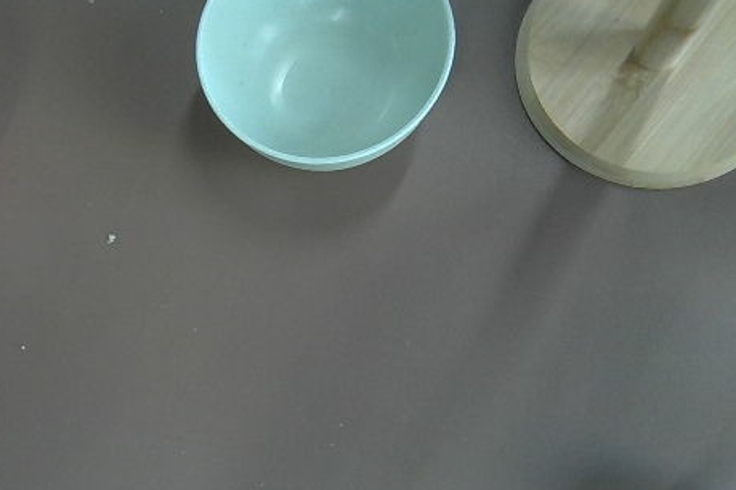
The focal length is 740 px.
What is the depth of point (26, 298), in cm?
44.2
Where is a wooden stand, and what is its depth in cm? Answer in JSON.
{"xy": [658, 48], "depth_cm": 38.9}
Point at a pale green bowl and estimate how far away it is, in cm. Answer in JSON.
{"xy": [326, 40], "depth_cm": 43.4}
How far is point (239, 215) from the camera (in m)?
0.435
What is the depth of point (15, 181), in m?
0.455
